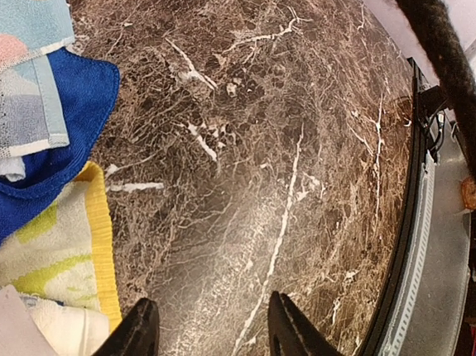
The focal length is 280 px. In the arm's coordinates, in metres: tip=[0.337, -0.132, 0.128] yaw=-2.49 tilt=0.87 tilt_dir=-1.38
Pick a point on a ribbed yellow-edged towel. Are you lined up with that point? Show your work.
Ribbed yellow-edged towel: at (57, 258)
Where the gripper would land if lowered straight down: (139, 281)
Error right in the image ≈ -0.059 m
Error up in the image ≈ 0.012 m
Image right, in the arm's axes = (cos(yaw), sin(yaw)) = (cos(-2.49), sin(-2.49)) = (-0.795, -0.606)
Image up, in the arm's axes = (-sin(yaw), cos(yaw)) = (0.606, -0.795)
Move = error right · image right + error up · image up = -0.059 · (-0.795, -0.606) + 0.012 · (0.606, -0.795) = (0.054, 0.026) m
New position = tip + move = (0.337, -0.132) + (0.054, 0.026) = (0.391, -0.106) m
Distance to move = √(0.054² + 0.026²) = 0.060 m
Lined up (within 0.02 m)? 0.060 ≥ 0.02, so no
